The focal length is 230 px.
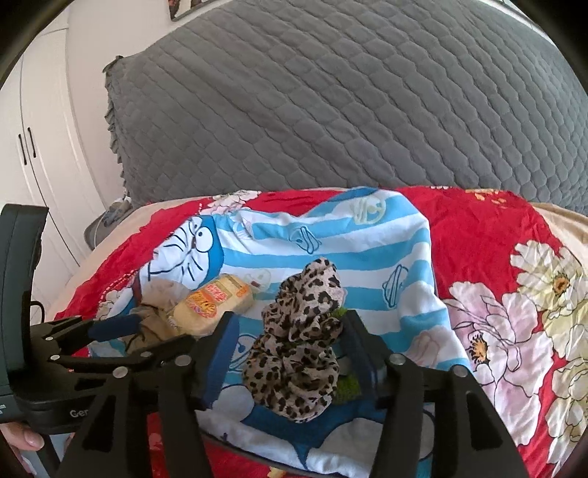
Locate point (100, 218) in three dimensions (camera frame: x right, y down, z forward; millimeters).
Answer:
(-893, -177, 761)

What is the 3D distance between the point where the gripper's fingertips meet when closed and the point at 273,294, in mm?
92

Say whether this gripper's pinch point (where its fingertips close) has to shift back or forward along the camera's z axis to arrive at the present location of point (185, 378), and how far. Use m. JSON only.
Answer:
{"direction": "back", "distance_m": 0.064}

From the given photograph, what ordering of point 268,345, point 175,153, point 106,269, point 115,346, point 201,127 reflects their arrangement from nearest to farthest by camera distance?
point 268,345 → point 115,346 → point 106,269 → point 201,127 → point 175,153

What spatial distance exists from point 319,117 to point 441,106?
252 mm

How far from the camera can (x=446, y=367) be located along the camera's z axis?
82 millimetres

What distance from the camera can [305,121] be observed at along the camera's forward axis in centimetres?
39.1

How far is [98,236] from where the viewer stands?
0.71 m

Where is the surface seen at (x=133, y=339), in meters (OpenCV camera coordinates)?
(-0.146, 0.076, 0.161)

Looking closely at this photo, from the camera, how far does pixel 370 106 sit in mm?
342

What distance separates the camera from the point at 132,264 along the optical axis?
12.49 inches

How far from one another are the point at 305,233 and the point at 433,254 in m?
0.14

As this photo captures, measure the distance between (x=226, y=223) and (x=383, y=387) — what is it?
26.4 cm

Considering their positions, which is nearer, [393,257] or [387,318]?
[387,318]

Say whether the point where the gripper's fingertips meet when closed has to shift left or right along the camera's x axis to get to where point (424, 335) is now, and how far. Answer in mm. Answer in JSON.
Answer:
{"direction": "right", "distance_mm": 74}

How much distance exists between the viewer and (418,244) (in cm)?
16.6

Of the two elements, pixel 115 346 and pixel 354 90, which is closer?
pixel 115 346

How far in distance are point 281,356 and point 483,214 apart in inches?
12.19

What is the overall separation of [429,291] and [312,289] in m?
0.08

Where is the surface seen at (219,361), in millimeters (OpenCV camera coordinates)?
(-30, 43, 82)

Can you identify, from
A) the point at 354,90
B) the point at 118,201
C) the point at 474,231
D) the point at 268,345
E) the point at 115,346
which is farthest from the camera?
the point at 118,201

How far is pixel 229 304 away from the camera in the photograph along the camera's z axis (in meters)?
0.19

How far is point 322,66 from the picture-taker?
320mm

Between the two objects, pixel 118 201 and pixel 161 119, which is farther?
pixel 118 201

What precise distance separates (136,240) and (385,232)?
1.439 ft

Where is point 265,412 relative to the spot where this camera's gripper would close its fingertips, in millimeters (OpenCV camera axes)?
(-20, 73, 2)

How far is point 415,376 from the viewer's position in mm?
62
